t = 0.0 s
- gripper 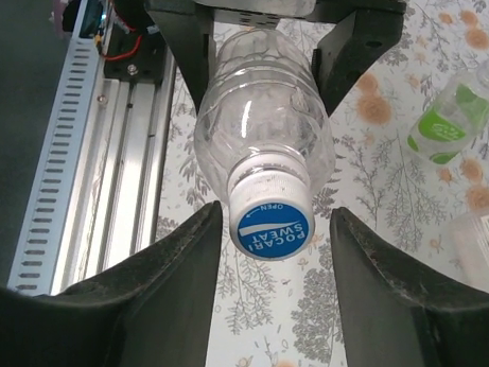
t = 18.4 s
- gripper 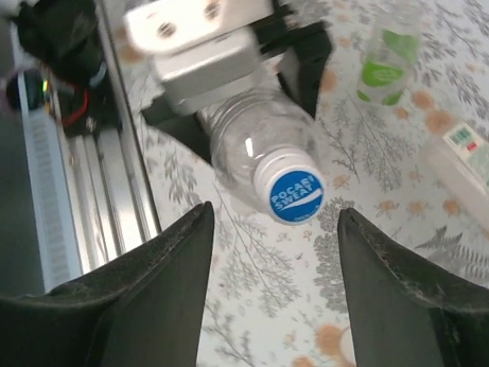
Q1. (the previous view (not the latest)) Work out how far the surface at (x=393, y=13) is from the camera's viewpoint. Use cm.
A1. 17.1cm.

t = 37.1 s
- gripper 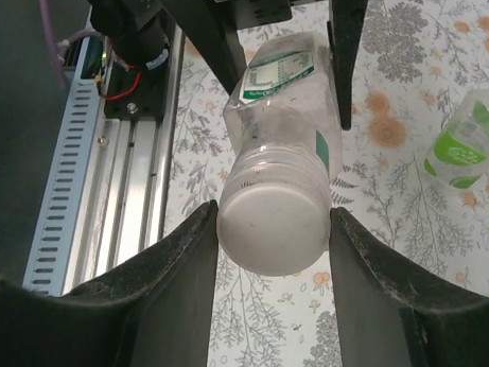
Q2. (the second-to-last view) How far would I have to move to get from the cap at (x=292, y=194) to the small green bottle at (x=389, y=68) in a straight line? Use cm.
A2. 33.6cm.

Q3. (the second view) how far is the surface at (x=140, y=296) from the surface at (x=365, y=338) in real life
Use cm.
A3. 6.0cm.

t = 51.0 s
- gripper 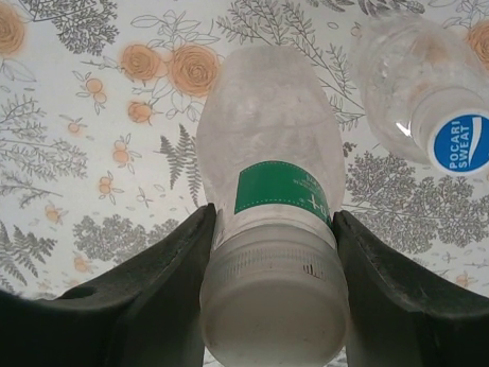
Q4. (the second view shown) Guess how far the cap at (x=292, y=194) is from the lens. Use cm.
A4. 18.0cm.

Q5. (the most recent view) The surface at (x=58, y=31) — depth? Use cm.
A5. 31.1cm.

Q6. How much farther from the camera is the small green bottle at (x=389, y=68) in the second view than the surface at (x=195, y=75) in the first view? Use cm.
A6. 23.1cm.

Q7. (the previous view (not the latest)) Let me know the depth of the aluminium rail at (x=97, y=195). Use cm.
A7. 47.3cm.

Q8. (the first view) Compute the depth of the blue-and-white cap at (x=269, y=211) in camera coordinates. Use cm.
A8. 13.6cm.

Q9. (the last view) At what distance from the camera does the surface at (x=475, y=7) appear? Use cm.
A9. 26.9cm.

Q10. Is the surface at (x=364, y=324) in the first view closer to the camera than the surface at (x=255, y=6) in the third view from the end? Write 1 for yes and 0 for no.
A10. 1

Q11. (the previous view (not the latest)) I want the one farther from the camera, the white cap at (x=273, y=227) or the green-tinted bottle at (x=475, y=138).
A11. The green-tinted bottle.

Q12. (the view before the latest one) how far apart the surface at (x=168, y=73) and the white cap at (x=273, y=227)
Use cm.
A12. 43.0cm.

